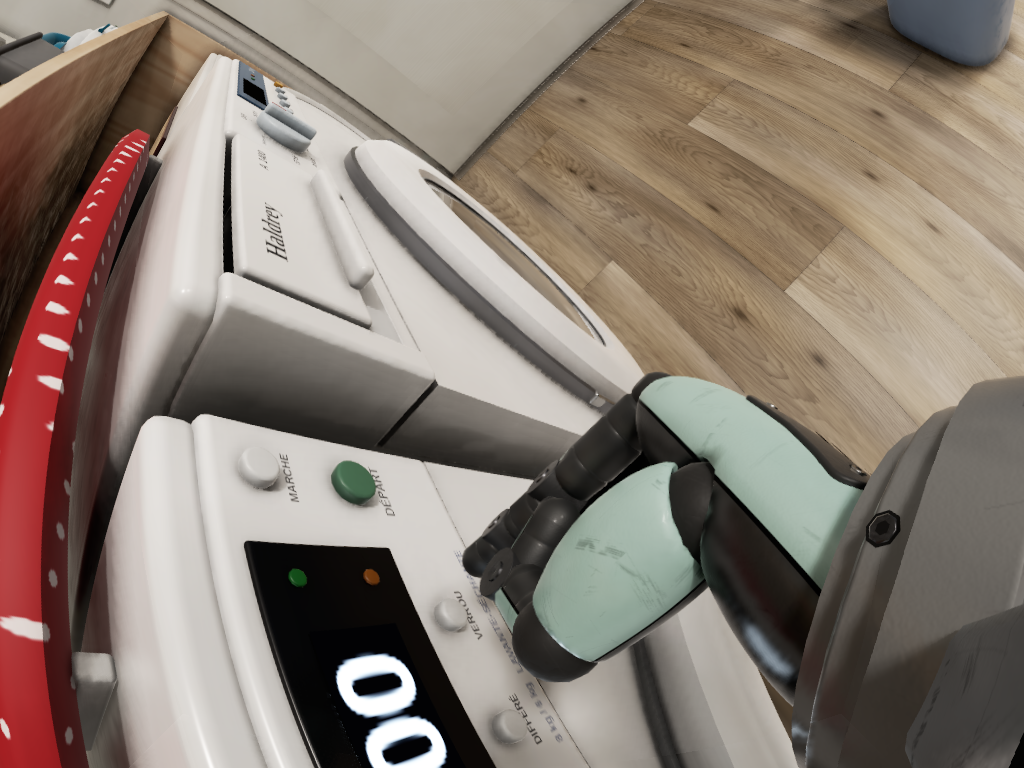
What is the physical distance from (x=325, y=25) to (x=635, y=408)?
132.4cm

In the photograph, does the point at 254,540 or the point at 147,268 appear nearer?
the point at 254,540

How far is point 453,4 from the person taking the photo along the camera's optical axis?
1.039 metres

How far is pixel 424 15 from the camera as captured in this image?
1.032 m

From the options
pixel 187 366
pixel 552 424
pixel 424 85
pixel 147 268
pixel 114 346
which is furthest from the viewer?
pixel 424 85

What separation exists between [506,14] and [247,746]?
154.9 cm

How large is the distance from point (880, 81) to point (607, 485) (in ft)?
4.049

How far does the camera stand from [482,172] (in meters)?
1.401

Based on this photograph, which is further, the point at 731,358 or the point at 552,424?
the point at 731,358

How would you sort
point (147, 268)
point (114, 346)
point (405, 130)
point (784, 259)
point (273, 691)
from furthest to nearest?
point (405, 130) > point (784, 259) > point (114, 346) > point (147, 268) > point (273, 691)

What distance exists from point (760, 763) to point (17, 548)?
30.4 cm

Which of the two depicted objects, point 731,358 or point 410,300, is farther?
point 731,358

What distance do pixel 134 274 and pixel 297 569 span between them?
0.248 metres

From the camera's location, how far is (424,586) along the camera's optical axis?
16.4cm

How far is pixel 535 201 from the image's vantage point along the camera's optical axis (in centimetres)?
123.7

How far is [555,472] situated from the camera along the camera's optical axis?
0.129m

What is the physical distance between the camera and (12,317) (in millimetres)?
535

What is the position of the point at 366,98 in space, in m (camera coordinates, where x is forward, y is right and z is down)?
(1.144, -0.401, -0.786)

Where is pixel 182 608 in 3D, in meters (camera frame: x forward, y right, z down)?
(0.095, -0.083, 0.057)

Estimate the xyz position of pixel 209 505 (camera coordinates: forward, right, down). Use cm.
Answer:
(12.2, -8.9, 3.6)

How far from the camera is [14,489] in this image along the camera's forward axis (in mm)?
102

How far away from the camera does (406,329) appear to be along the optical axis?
26.3 centimetres

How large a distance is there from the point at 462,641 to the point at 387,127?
4.672ft
